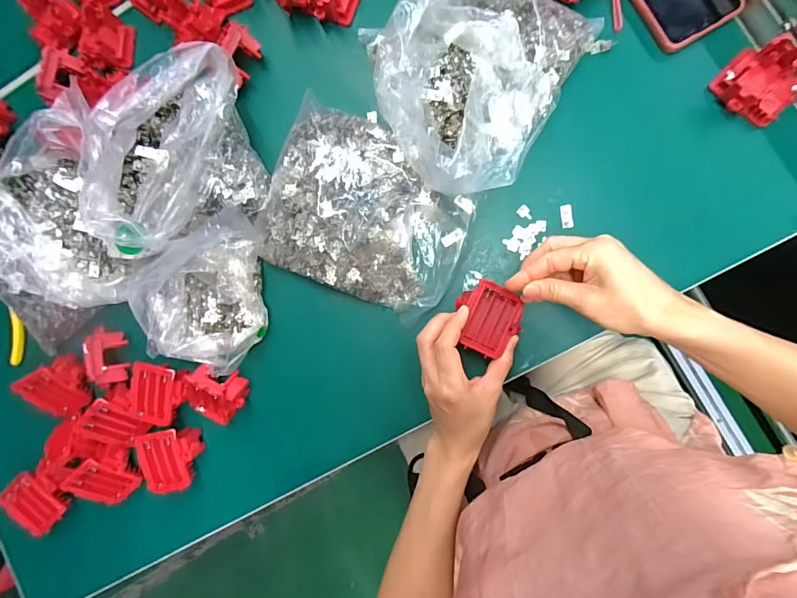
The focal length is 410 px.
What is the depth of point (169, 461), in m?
0.438
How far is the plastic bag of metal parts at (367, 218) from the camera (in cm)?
42.4
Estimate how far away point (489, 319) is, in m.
0.389
